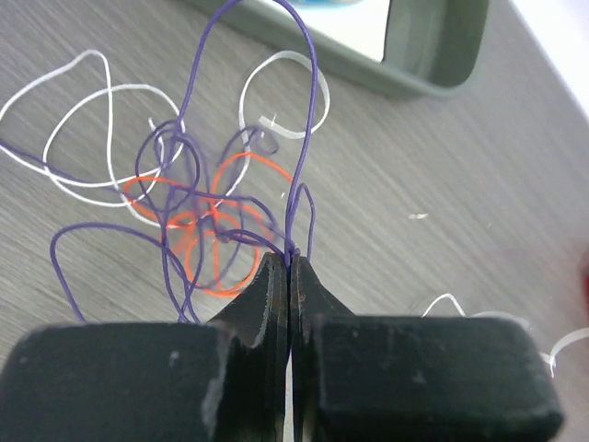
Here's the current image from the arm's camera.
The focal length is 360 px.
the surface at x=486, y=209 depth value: 43.3 centimeters.
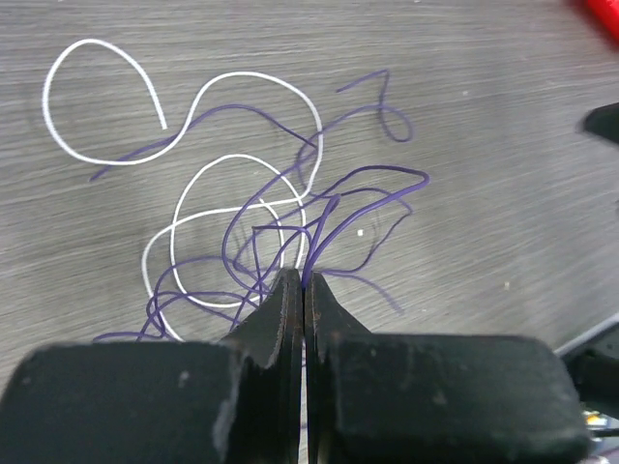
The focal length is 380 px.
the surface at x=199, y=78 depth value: 24.5 centimeters.
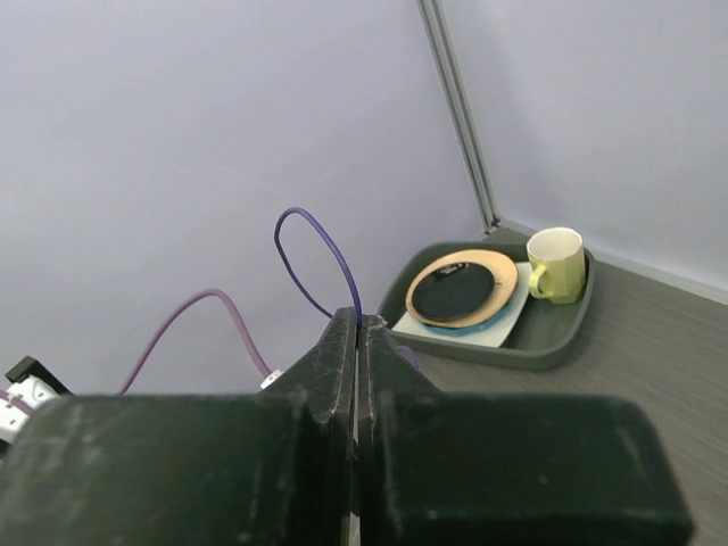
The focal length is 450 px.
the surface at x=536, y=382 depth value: 65.8 centimeters.
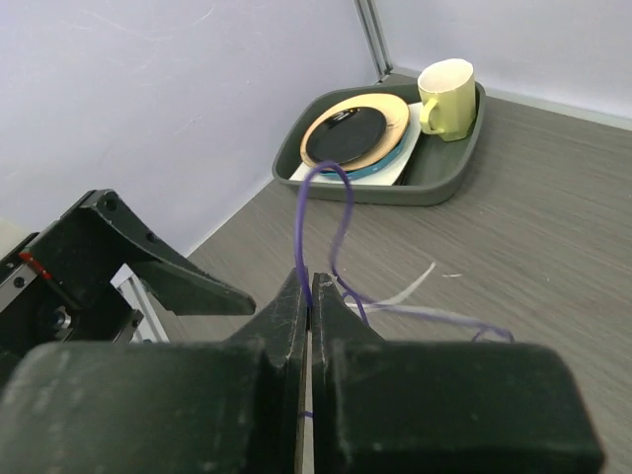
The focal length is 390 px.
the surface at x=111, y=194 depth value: 24.0 centimeters.
